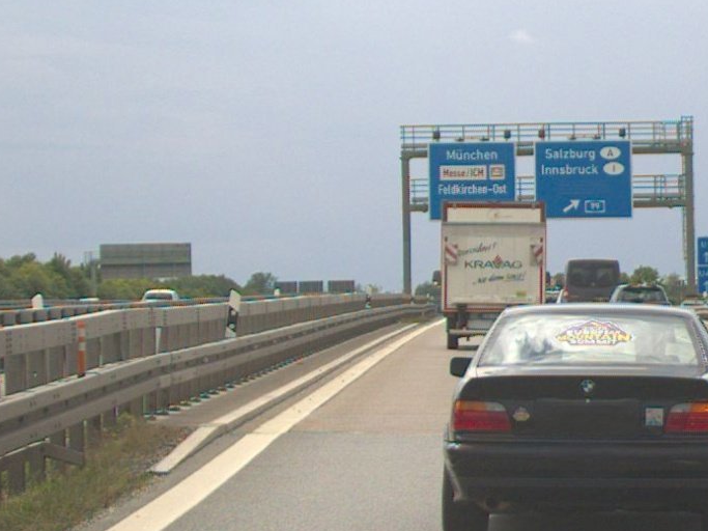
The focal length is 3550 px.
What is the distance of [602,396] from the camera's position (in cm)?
1797

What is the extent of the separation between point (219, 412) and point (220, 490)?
11.3m

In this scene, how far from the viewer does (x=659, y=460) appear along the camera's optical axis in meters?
18.0

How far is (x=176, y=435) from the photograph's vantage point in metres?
30.7

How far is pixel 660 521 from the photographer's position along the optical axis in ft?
59.6

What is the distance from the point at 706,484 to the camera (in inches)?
704

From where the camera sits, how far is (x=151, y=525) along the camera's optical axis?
21366 mm

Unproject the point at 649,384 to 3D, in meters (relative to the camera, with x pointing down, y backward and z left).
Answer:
(0.60, -18.05, -1.50)

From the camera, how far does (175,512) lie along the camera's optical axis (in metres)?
22.4

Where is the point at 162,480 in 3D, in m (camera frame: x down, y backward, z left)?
(1.58, -26.36, 1.41)

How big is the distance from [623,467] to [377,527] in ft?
12.4

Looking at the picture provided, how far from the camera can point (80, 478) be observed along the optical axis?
24776 mm

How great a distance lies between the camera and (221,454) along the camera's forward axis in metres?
29.1

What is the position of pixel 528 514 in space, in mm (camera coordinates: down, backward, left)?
(1267, -18119, -886)
